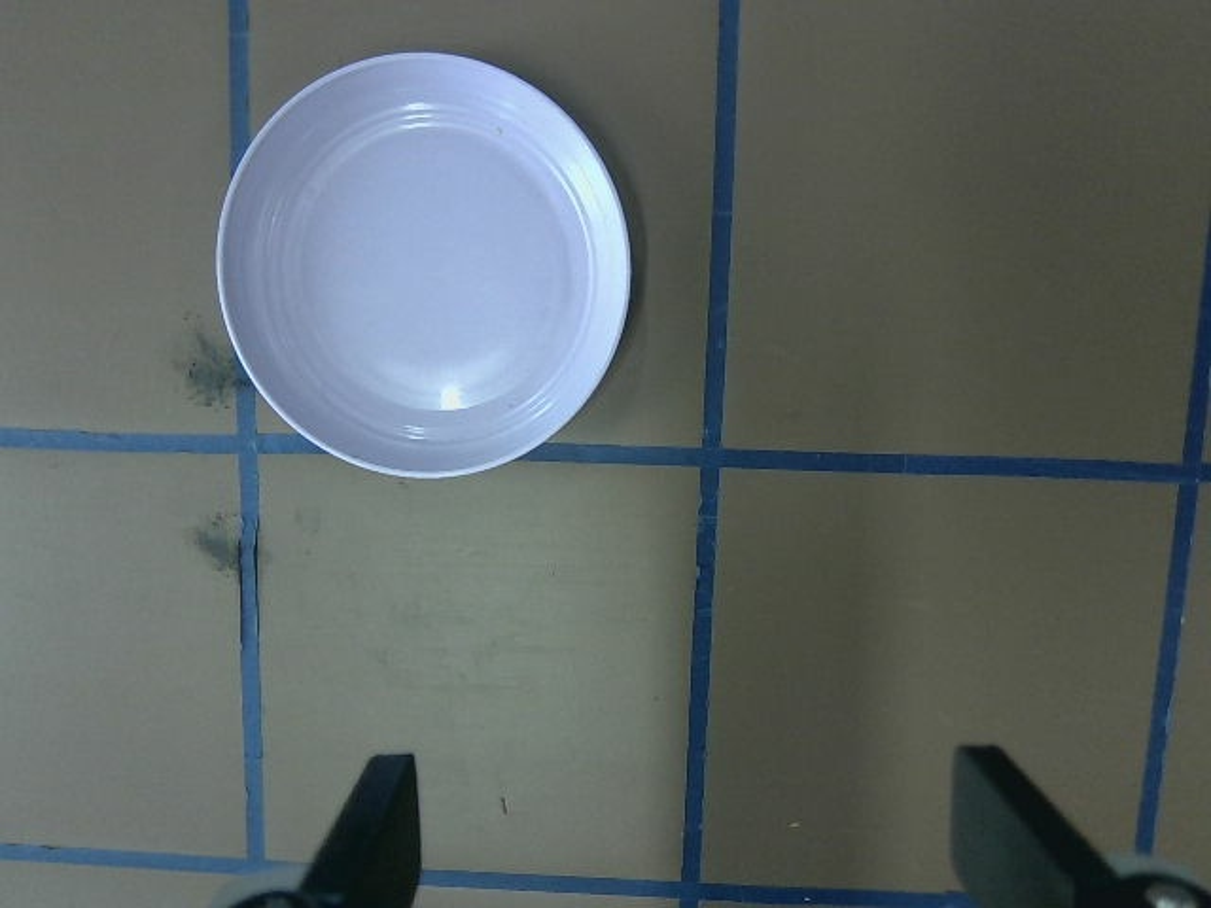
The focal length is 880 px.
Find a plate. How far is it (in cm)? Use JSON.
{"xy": [422, 260], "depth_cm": 43.6}
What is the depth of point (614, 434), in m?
0.445
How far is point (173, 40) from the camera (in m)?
0.430
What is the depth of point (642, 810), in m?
0.469
